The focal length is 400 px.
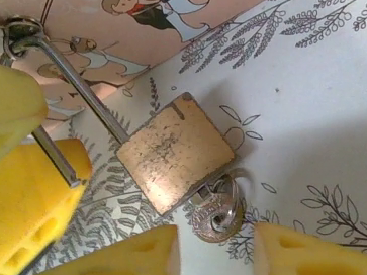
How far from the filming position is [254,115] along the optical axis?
12.3cm

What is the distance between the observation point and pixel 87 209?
0.188 m

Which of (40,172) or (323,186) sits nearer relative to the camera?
(323,186)

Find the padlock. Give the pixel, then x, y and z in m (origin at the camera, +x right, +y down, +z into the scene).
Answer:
(174,150), at (-0.003, 0.004, 0.118)

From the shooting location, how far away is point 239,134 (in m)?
0.126

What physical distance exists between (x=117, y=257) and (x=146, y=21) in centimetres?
8.9

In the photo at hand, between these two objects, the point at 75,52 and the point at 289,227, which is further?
the point at 75,52

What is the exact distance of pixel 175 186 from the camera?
4.59 inches

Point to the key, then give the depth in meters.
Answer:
(214, 218), 0.124 meters

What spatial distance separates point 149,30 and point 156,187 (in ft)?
0.201

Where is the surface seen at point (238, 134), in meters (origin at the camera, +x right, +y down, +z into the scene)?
(0.018, -0.001, 0.127)

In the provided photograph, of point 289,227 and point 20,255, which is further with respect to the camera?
point 20,255

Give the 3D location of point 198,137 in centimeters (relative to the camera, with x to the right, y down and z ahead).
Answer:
(0.5, 0.0, 11.6)

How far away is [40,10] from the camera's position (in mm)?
130

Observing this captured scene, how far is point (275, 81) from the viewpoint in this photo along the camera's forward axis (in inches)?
4.68

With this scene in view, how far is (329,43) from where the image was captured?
0.106 meters

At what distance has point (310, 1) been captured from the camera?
4.48 inches

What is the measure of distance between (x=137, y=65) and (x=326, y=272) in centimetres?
12.1
